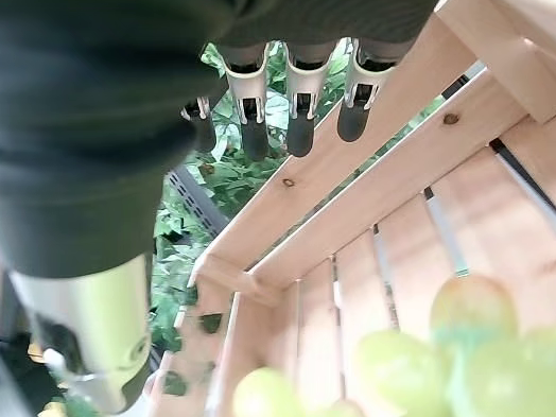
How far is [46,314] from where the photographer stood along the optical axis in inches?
4.06

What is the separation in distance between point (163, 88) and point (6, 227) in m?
0.06

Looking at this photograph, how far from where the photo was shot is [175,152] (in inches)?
2.84

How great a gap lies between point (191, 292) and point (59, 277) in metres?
0.33

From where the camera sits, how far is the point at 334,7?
77mm

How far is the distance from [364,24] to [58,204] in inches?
3.32

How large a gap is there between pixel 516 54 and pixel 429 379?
0.820ft

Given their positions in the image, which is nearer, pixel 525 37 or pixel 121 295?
pixel 121 295

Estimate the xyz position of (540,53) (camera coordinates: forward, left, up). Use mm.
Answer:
(259, -189, 111)

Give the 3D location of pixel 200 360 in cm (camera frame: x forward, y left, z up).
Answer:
(36.9, 8.9, -17.2)

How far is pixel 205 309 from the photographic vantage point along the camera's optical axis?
0.41 meters

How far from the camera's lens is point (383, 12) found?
3.20 inches

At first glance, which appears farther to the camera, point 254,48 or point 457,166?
point 457,166

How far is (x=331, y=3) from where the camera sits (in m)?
0.08

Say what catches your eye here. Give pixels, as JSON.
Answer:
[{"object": "grapes", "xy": [410, 377]}]

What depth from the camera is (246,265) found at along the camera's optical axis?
472 millimetres

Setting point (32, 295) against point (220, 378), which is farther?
point (220, 378)

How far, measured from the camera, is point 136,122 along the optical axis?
0.06 meters
